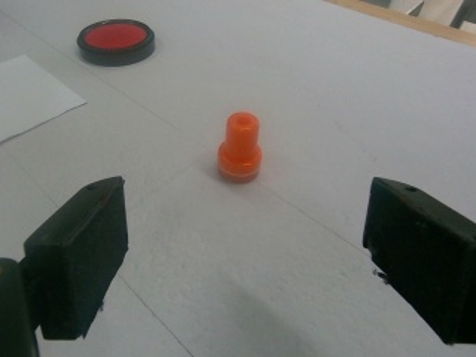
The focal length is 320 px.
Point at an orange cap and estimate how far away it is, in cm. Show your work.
Pixel: (240, 150)
Opposite edges: (240, 112), (240, 182)
Apparent size = 182 − 112 = 70 px
Real size ≈ 4.0 cm
Depth = focal length × real size ÷ apparent size = 320 × 4.0 ÷ 70 = 18.3 cm
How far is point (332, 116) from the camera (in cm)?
23.8
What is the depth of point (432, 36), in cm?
33.5
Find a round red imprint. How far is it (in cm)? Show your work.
Pixel: (115, 36)
Opposite edges: (85, 37), (146, 37)
Apparent size = 146 − 85 = 61 px
Real size ≈ 5.5 cm
Depth = focal length × real size ÷ apparent size = 320 × 5.5 ÷ 61 = 28.9 cm
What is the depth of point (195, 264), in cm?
15.7
